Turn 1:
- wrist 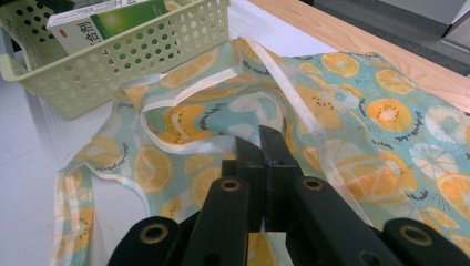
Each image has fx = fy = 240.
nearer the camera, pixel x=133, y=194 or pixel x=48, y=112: pixel x=133, y=194
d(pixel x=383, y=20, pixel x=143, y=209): 170.2 centimetres
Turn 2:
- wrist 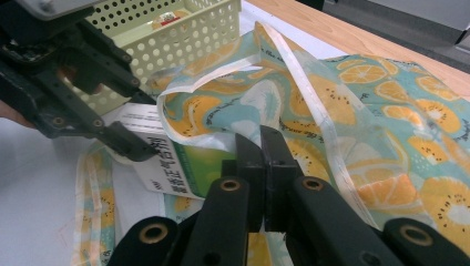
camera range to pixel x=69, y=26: 15.7 centimetres
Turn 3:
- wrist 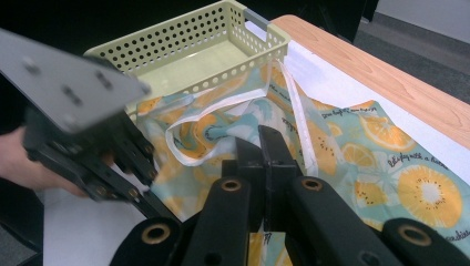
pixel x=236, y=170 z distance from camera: 8.4 centimetres
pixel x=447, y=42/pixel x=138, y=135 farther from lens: pixel x=447, y=42
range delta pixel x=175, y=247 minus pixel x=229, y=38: -46.7 centimetres
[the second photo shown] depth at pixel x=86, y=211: 24.5 centimetres
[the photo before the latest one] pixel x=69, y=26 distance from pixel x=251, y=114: 13.5 centimetres
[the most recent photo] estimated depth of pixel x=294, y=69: 43.9 centimetres
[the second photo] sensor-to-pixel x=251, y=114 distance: 12.8 centimetres
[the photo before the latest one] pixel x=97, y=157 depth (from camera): 28.8 centimetres
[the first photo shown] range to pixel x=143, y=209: 24.3 centimetres
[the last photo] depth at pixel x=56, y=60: 14.2 centimetres
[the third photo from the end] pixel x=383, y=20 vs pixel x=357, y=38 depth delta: 102.5 centimetres
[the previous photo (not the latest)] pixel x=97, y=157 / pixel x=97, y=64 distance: 14.3 centimetres
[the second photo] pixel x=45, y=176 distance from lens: 28.0 centimetres
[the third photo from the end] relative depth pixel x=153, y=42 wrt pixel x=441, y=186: 8.6 centimetres
